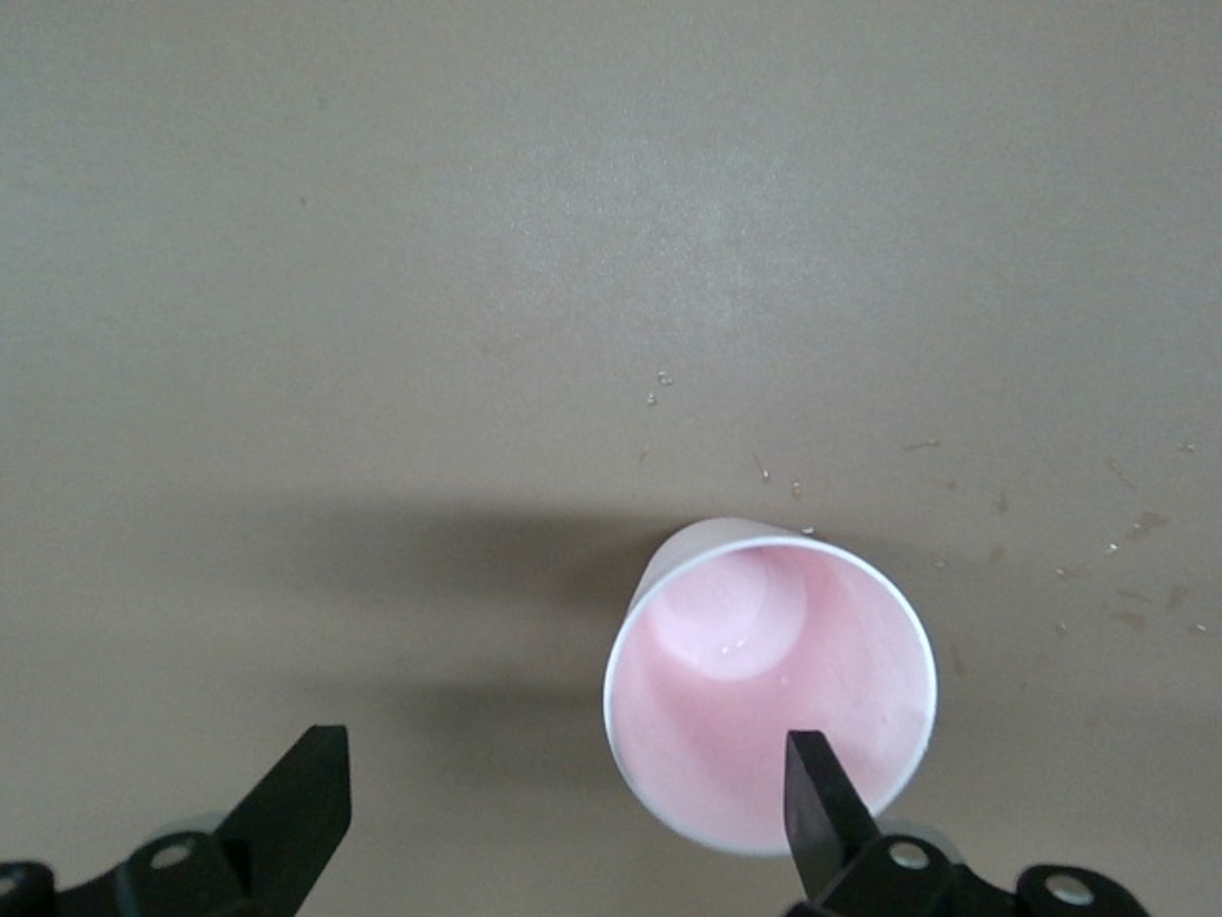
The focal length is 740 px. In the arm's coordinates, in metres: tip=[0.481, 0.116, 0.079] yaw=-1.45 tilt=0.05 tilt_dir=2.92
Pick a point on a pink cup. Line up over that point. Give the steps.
Pink cup: at (760, 631)
Spot straight below the gripper: (590, 618)
Offset right in the picture ≈ 0.056 m
Offset up in the picture ≈ -0.004 m
Picture right, in the arm's axes = (cos(yaw), sin(yaw)) = (cos(-1.45), sin(-1.45)) = (0.121, -0.993)
Picture up, in the arm's axes = (-sin(yaw), cos(yaw)) = (0.993, 0.121)
Move = offset right * picture right + offset up * picture up = 0.056 * (0.121, -0.993) + (-0.004) * (0.993, 0.121) = (0.003, -0.056) m
Goal = tip + move = (0.481, 0.116) + (0.003, -0.056) = (0.484, 0.060) m
Distance to move = sqrt(0.003^2 + (-0.056)^2) = 0.056 m
Lined up already (within 0.02 m)? 0.056 >= 0.02, so no
